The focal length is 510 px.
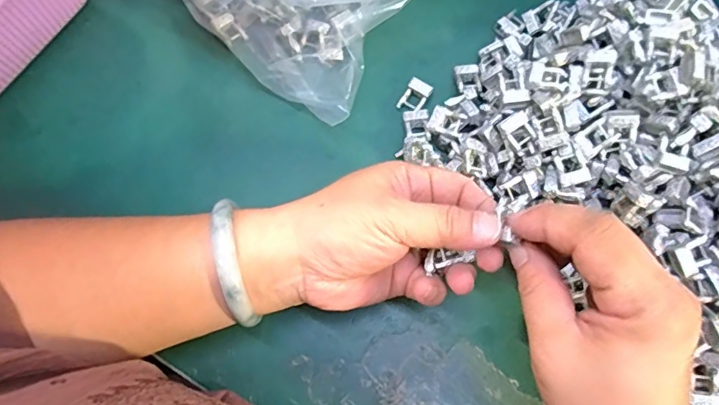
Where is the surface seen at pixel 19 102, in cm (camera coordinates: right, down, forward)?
(-23.1, -6.8, 35.4)

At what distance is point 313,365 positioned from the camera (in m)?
0.30

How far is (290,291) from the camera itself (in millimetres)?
259

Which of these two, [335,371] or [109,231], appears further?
[335,371]

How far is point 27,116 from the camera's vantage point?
35.2 centimetres

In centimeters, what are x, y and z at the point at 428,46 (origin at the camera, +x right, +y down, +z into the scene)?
(4.9, -10.9, 35.7)

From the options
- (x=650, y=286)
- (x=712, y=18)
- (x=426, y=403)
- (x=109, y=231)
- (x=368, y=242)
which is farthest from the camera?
(x=712, y=18)

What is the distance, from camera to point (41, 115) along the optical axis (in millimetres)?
351

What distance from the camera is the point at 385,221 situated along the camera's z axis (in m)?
0.24

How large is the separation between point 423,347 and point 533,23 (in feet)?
0.76

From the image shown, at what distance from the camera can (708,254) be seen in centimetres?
27.1

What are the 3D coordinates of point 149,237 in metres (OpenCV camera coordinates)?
(-0.106, 0.018, 0.261)

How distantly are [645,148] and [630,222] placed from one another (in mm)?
44

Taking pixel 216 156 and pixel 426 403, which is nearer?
pixel 426 403

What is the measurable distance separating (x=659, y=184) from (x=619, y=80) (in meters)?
0.07

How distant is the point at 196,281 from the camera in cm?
25.4

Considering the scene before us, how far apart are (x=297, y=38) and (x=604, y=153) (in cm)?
21.3

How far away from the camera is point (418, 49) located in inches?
13.97

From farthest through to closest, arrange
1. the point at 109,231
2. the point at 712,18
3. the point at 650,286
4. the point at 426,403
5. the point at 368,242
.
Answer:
the point at 712,18, the point at 426,403, the point at 109,231, the point at 368,242, the point at 650,286

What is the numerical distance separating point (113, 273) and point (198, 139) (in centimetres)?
12.1

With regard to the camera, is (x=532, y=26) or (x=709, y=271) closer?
(x=709, y=271)

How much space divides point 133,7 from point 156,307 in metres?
0.23

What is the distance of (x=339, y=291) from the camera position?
0.26 metres
